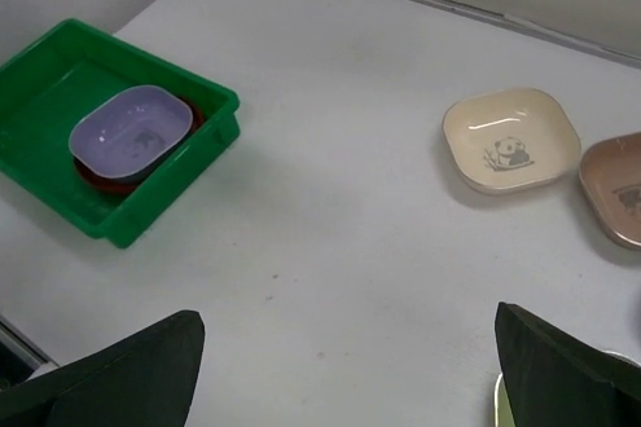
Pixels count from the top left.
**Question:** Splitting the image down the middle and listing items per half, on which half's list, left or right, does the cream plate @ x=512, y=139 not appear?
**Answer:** left

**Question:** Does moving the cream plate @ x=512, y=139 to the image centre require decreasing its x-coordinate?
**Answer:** yes

